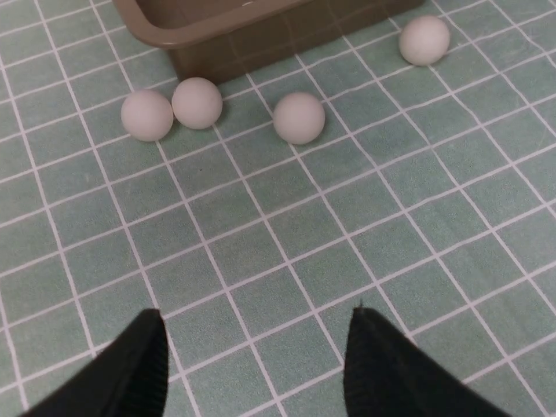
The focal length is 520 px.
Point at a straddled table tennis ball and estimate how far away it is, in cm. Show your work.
Position in the image: (425, 35)
Opposite edges: (399, 40), (449, 40)
Apparent size = 449 - 399 = 50 px
True size ≈ 3.9 cm
Distance = focal length × true size / apparent size = 520 × 3.9 / 50 = 40.6 cm
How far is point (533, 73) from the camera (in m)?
0.444
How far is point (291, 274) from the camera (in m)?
0.365
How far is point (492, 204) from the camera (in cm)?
38.6
